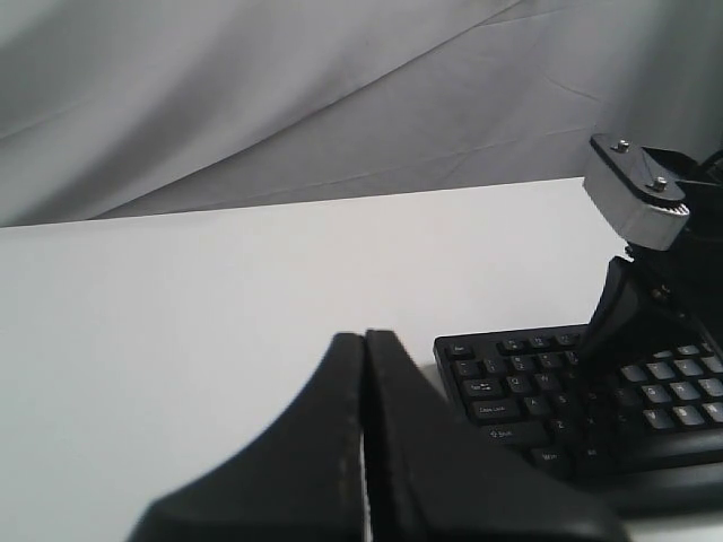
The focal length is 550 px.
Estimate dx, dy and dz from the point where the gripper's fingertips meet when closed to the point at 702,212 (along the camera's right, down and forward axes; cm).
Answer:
(15.4, -4.7, 13.6)

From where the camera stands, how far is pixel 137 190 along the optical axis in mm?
984

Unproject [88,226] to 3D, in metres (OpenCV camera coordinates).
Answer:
(-0.285, -0.021, 0.590)

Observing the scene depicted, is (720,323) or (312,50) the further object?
(312,50)

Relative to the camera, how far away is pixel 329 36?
91.2cm

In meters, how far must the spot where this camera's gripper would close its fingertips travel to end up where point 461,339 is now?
0.282

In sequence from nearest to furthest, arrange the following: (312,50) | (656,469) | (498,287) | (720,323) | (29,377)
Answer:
1. (720,323)
2. (656,469)
3. (29,377)
4. (498,287)
5. (312,50)

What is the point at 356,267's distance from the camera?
1.697 ft

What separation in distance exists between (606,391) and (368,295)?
20.2 centimetres

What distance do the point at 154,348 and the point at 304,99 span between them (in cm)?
62.8

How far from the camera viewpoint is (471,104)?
1.045 m

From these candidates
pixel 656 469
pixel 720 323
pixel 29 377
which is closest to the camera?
pixel 720 323

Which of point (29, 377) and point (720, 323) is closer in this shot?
point (720, 323)

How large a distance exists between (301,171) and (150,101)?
0.280m

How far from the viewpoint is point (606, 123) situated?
3.627 ft

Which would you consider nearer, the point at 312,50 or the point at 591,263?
the point at 591,263

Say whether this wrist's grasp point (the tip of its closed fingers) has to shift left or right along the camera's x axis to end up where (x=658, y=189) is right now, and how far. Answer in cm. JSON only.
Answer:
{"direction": "right", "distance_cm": 12.9}

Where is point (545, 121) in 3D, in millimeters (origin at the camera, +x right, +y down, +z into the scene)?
(365, -245, 1099)

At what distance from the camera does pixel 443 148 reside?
108.4 cm

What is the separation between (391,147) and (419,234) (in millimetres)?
517

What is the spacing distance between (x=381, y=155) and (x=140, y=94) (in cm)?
42.9

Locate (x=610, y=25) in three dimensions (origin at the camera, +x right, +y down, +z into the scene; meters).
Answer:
(0.448, -0.394, 1.002)

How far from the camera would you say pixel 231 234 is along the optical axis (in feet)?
1.878

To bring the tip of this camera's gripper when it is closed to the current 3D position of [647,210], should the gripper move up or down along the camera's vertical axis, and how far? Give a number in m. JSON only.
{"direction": "up", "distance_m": 0.047}

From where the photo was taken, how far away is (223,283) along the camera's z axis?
50.1cm

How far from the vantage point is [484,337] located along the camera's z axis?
392mm

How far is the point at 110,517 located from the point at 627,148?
0.337 meters
